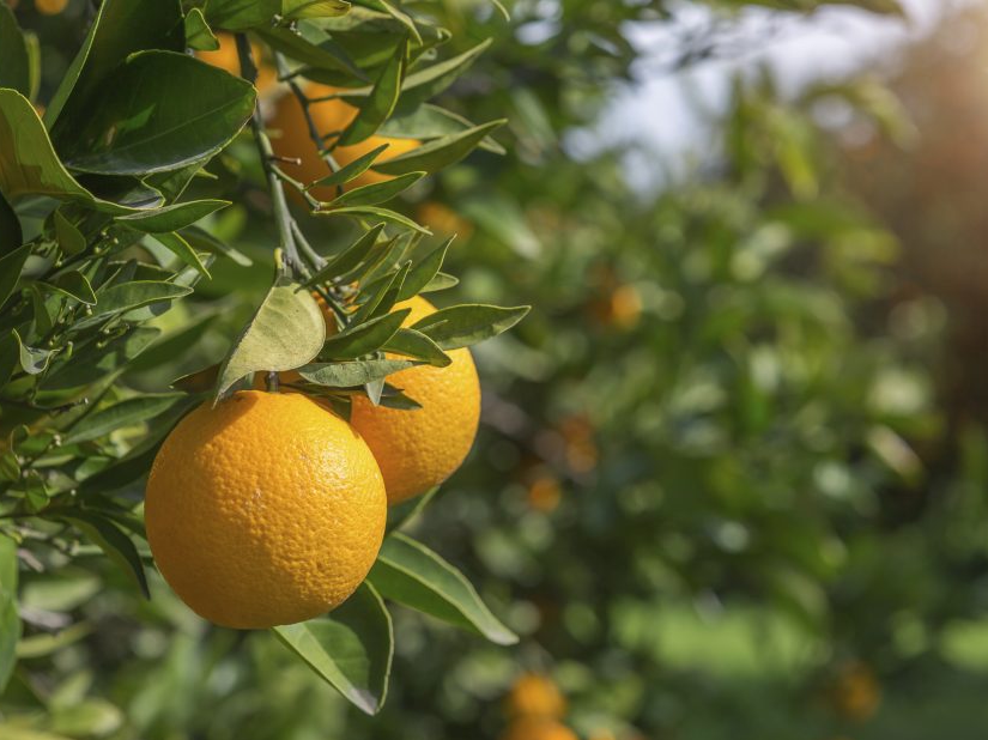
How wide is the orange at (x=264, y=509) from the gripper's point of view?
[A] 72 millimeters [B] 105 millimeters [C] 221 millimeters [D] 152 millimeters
[A]
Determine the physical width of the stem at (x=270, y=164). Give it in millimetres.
4 millimeters
